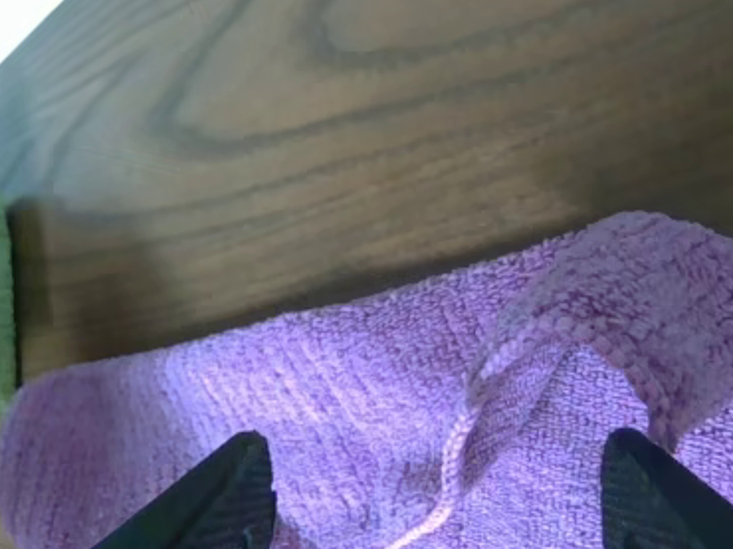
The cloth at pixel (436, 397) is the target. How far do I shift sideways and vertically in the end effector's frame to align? Right 0.002 m, then down 0.027 m
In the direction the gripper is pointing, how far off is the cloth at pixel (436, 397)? 0.056 m
